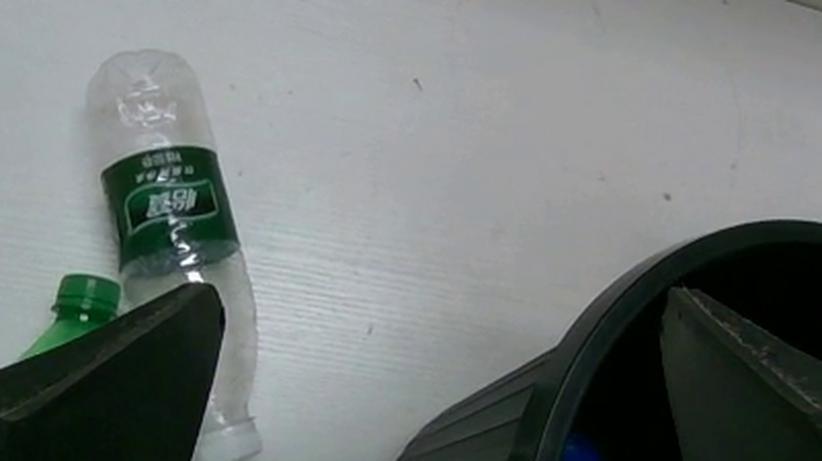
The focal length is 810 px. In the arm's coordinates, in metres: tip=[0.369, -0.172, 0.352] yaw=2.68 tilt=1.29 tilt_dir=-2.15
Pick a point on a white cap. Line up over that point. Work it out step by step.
White cap: at (232, 443)
Where the gripper would land: (233, 448)
Offset right in the picture ≈ 0.000 m
Offset up in the picture ≈ 0.002 m
Picture right, in the arm's axes = (cos(yaw), sin(yaw)) = (cos(2.68), sin(2.68)) = (-0.895, 0.445)
Picture up, in the arm's axes = (-sin(yaw), cos(yaw)) = (-0.445, -0.895)
Move = offset right × picture right + offset up × picture up = 0.000 × (-0.895, 0.445) + 0.002 × (-0.445, -0.895) = (-0.001, -0.002) m
Target = tip + move = (0.369, -0.172) + (-0.001, -0.002) = (0.368, -0.174) m
Distance to move = √((-0.001)² + (-0.002)²) = 0.002 m
Already lined up (within 0.02 m)? 0.002 < 0.02, so yes
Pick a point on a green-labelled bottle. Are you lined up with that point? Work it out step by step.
Green-labelled bottle: at (87, 300)
Where the gripper would land: (233, 448)
Offset right in the picture ≈ -0.079 m
Offset up in the picture ≈ 0.070 m
Picture right, in the arm's axes = (cos(yaw), sin(yaw)) = (cos(2.68), sin(2.68)) = (-0.895, 0.445)
Picture up, in the arm's axes = (-sin(yaw), cos(yaw)) = (-0.445, -0.895)
Move = offset right × picture right + offset up × picture up = -0.079 × (-0.895, 0.445) + 0.070 × (-0.445, -0.895) = (0.040, -0.098) m
Target = tip + move = (0.369, -0.172) + (0.040, -0.098) = (0.409, -0.270) m
Distance to move = √(0.040² + (-0.098)²) = 0.106 m
Lined up (within 0.02 m)? 0.106 ≥ 0.02, so no
